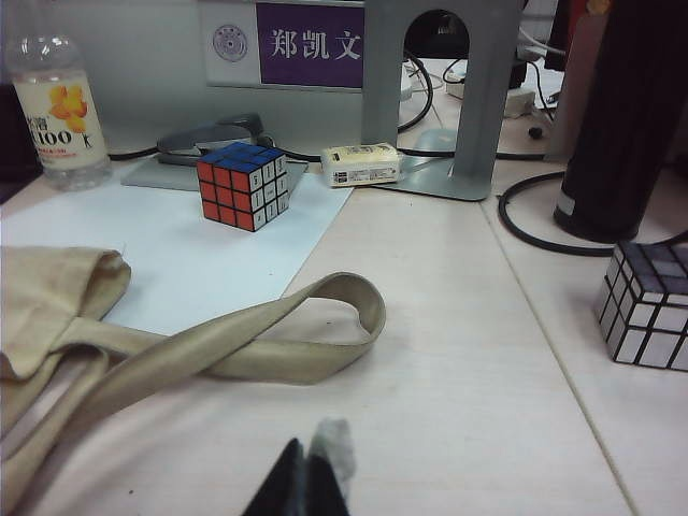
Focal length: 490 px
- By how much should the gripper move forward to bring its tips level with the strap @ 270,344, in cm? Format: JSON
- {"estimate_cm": 15.4}
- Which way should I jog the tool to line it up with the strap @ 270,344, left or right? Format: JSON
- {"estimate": "left"}
